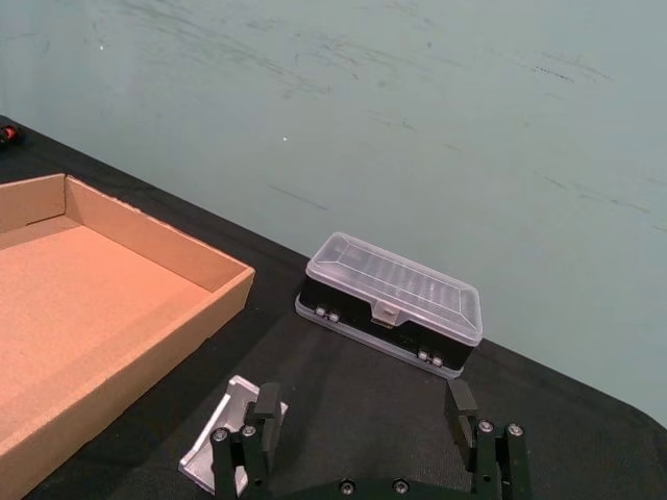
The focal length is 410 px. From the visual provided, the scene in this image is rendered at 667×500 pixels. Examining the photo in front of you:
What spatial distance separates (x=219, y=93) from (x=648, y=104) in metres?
0.646

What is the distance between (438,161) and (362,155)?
123 millimetres

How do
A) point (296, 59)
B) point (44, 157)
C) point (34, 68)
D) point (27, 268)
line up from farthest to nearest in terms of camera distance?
point (34, 68) > point (296, 59) > point (44, 157) > point (27, 268)

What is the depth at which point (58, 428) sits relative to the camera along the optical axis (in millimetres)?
177

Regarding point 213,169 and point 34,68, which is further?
point 34,68

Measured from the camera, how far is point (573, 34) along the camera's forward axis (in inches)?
20.71

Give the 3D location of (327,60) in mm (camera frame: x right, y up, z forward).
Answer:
(-8, 299, 642)

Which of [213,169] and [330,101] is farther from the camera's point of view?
[213,169]

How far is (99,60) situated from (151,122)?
0.153 m

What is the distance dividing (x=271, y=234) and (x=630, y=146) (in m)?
0.582

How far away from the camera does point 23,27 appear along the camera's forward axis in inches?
32.25

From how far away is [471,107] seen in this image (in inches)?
23.41

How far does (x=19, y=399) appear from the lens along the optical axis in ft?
0.715

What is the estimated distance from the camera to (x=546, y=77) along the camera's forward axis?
0.551 metres

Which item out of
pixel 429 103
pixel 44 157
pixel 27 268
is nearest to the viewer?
pixel 27 268

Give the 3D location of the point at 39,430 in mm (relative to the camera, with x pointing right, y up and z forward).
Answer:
(-119, -73, 165)

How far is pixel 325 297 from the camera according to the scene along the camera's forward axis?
34.7 centimetres

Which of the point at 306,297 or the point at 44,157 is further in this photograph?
the point at 44,157

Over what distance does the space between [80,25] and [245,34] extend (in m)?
0.358

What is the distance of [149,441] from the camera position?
0.726 feet

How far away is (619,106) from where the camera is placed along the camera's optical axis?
0.535 m

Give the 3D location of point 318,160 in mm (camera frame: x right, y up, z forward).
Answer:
(-24, 155, 704)

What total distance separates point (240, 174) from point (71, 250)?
0.454m
